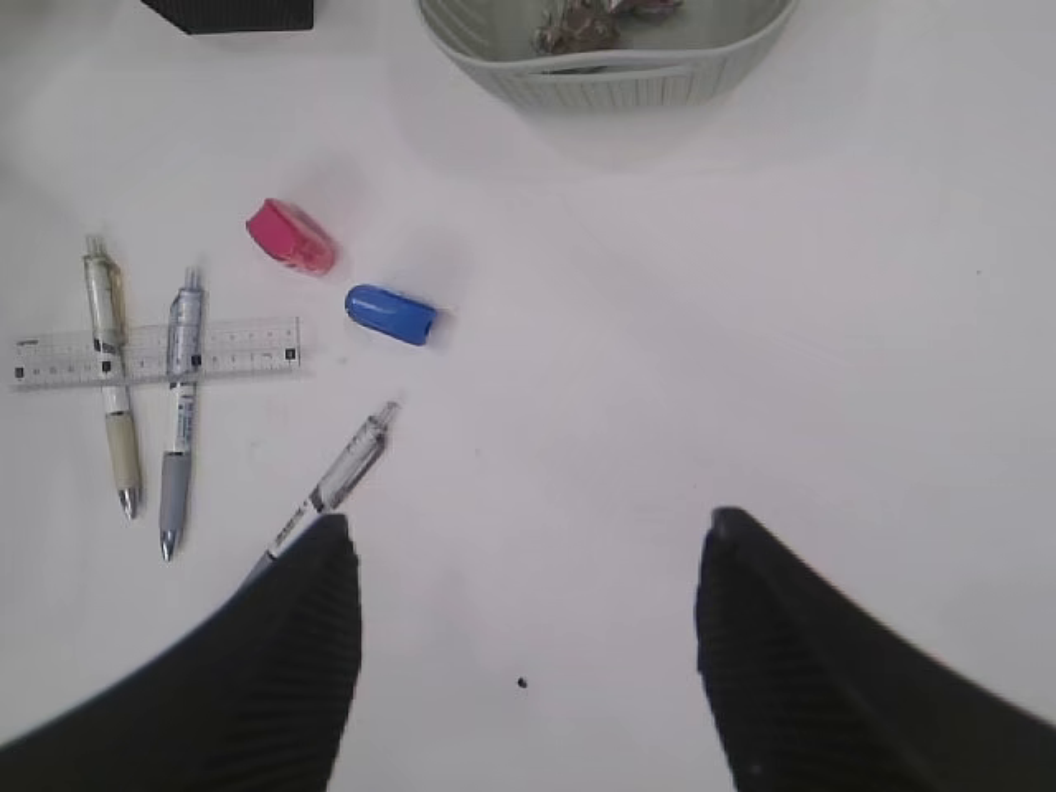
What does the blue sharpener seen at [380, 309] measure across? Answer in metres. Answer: 0.019 m
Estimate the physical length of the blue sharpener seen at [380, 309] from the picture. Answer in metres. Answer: 0.040 m
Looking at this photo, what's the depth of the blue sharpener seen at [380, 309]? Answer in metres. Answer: 0.369 m
